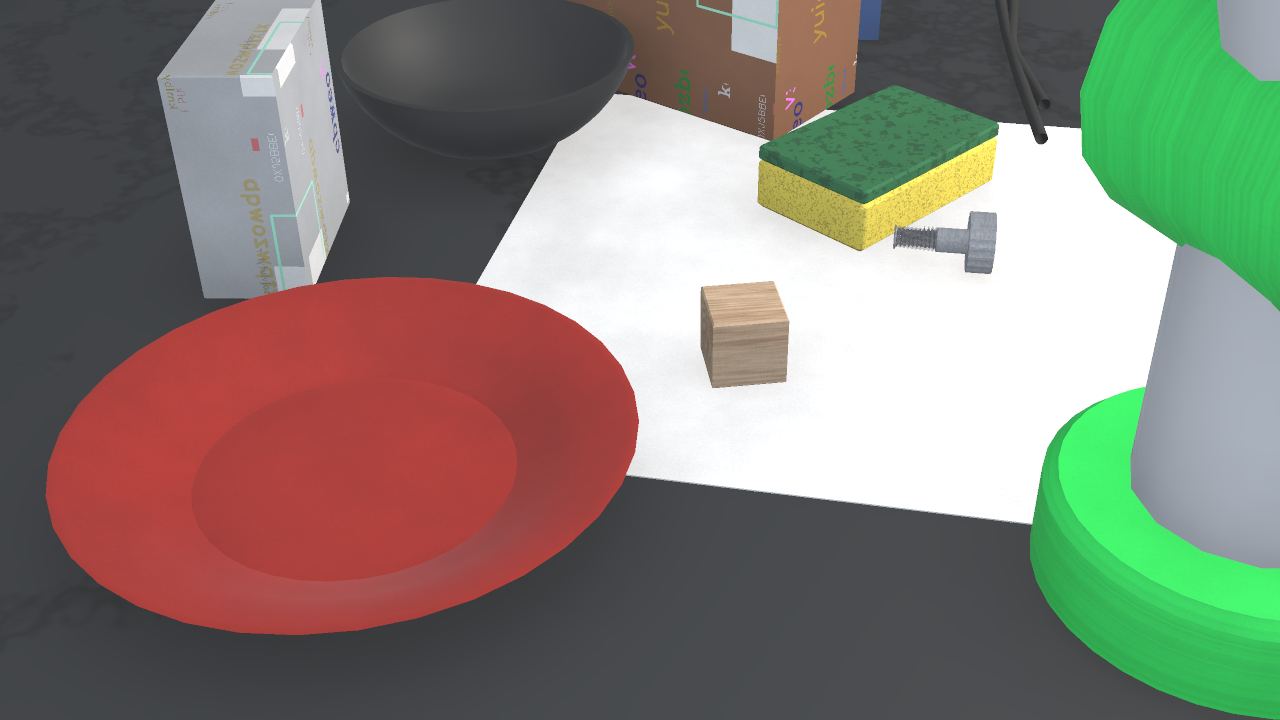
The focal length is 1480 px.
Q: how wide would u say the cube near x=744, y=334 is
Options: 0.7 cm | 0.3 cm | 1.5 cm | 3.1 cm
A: 3.1 cm
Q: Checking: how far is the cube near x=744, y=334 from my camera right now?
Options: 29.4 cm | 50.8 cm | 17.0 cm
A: 50.8 cm
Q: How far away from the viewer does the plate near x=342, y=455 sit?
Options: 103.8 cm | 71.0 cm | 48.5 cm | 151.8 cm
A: 48.5 cm
